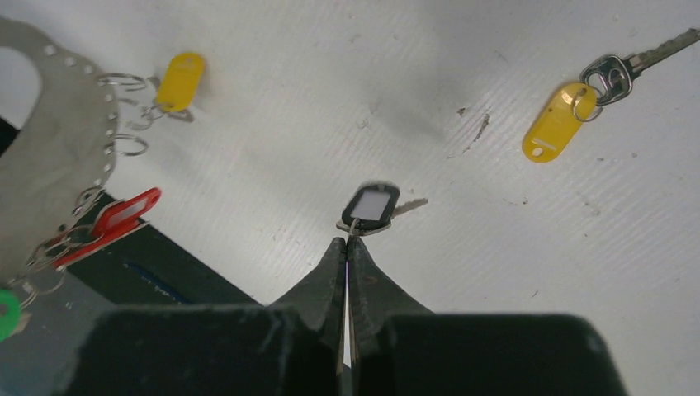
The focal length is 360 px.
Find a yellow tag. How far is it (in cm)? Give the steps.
Pixel: (555, 127)
Endpoints: (543, 110), (574, 134)
Apparent size = √((574 - 543)² + (134 - 110)²) = 39 px
Real size ≈ 2.2 cm
Depth = focal length · real size / apparent size = 360 · 2.2 / 39 = 20.3 cm
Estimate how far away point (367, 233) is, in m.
0.169
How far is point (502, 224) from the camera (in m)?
0.239
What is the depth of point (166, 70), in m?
0.251
